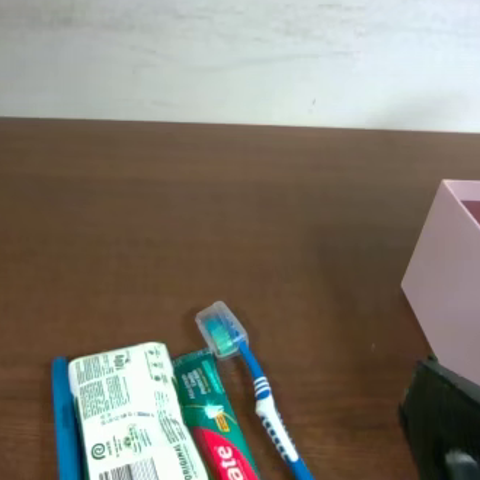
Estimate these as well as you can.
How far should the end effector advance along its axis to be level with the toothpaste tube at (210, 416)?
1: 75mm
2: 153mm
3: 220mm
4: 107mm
4: 107mm
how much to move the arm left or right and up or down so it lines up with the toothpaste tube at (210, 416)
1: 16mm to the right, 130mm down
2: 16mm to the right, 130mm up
1: 16mm to the right, 130mm down
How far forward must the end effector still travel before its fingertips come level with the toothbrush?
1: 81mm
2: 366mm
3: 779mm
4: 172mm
4: 172mm
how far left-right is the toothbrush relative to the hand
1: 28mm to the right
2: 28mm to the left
1: 28mm to the right
